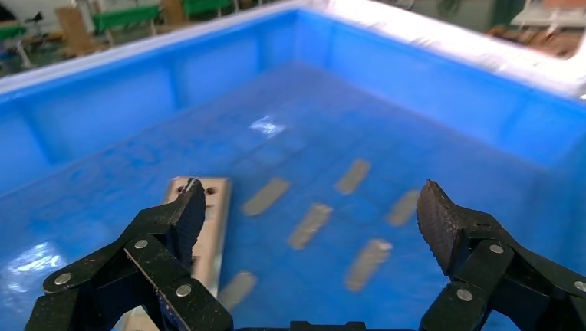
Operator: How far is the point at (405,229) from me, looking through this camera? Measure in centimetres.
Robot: 25.5
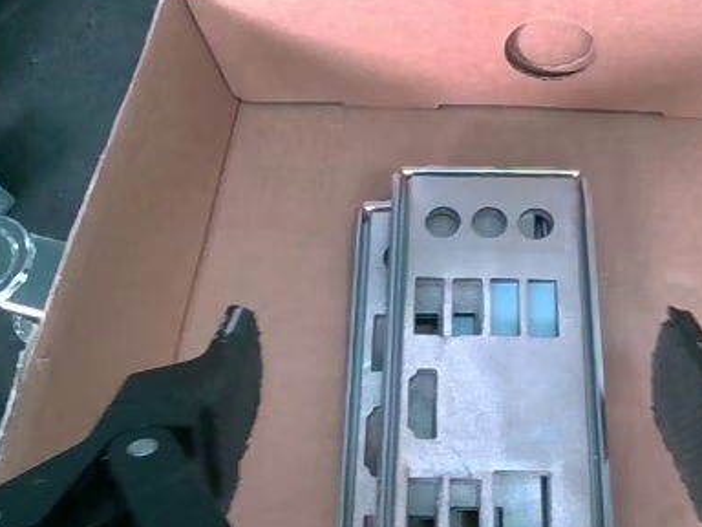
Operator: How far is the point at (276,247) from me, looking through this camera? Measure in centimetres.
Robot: 23.0
